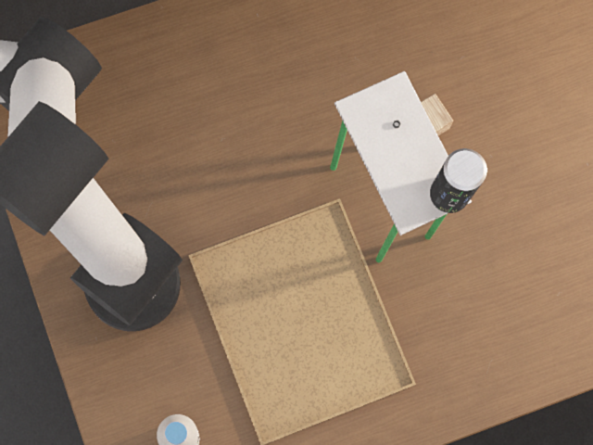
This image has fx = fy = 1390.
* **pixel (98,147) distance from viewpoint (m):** 1.61
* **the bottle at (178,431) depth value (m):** 1.89
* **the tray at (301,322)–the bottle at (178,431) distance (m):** 0.28
